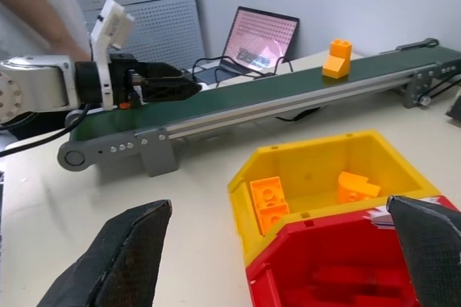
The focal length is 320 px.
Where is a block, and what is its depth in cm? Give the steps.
Pixel: (355, 188)
Edges: (338, 187), (380, 187)
Apparent size = 380 − 338 = 42 px
Physical size ≈ 4.3 cm
Distance from the camera = focal length × physical size / apparent size = 320 × 4.3 / 42 = 32.8 cm
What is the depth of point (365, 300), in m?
0.253
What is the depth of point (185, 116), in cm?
43.6
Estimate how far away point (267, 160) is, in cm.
34.8
